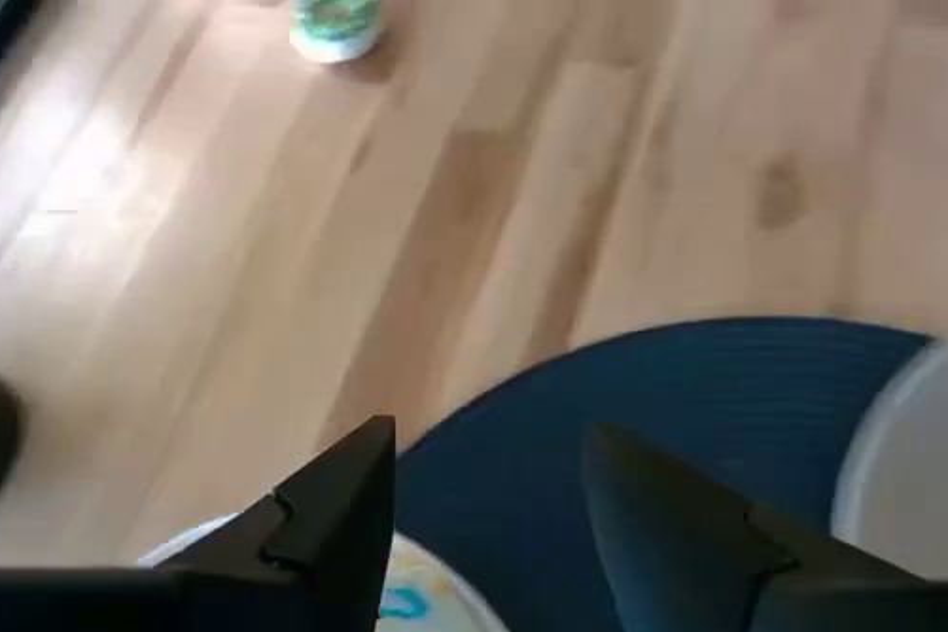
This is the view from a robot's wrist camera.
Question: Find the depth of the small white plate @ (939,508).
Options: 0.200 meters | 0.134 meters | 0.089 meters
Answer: 0.200 meters

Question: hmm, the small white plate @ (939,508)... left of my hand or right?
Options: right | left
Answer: right

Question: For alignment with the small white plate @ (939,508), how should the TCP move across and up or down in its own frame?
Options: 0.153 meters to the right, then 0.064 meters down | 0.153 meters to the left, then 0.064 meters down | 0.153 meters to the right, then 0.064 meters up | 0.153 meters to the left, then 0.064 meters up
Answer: 0.153 meters to the right, then 0.064 meters down

